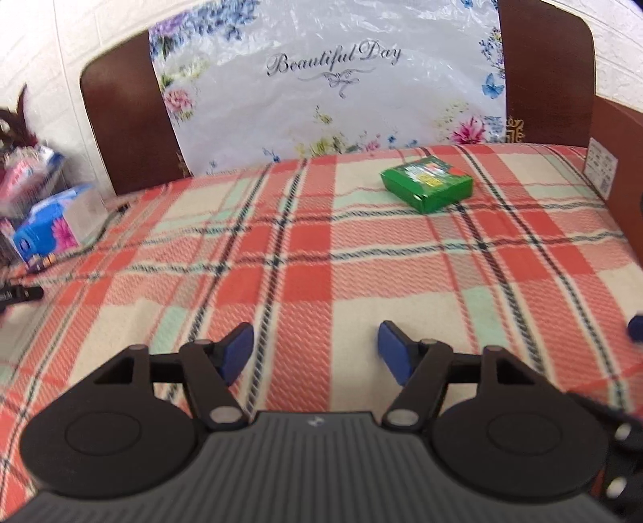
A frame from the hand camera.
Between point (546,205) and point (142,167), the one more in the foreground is point (546,205).
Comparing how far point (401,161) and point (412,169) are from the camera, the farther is point (401,161).
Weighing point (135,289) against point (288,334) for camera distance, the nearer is point (288,334).
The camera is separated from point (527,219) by 20.1 cm.
